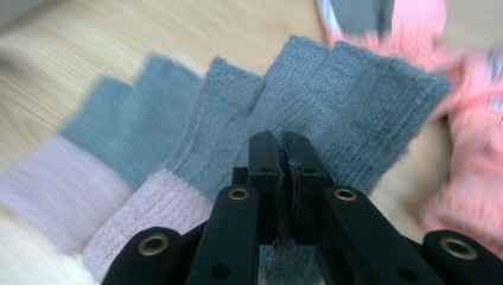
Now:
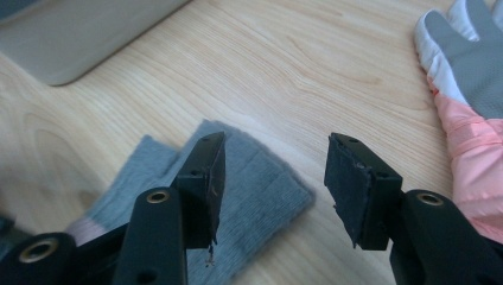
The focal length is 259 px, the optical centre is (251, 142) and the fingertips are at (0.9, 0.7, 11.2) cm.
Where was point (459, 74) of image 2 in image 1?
[338, 13]
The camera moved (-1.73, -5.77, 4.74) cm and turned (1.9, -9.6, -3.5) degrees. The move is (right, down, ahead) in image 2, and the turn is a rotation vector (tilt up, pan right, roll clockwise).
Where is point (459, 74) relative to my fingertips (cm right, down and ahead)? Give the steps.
In image 1: (338, 13)
Lens distortion: small
With the camera's turn undone = (338, 13) rotated by (-1.9, 9.6, 3.5) degrees = (396, 21)
Parallax in x = 396 - 459 = -63 px
Pixels from centre = 396 - 251 = 145 px
Depth = (focal length * move right - pixels from centre * move ahead) / parallax = (259 * (-1.73) - 145 * 4.74) / (-63) = (-448.07 - 687.3) / (-63) = -1135.37 / (-63) = 18.0 cm
Right of the camera ≈ 14.7 cm
Down from the camera ≈ -4.8 cm
From the fingertips = (right, down, depth) - fingertips = (14.7, -4.8, 18.0) - (0.9, 0.7, 11.2) = (13.8, -5.5, 6.8) cm
Between the fingers? no
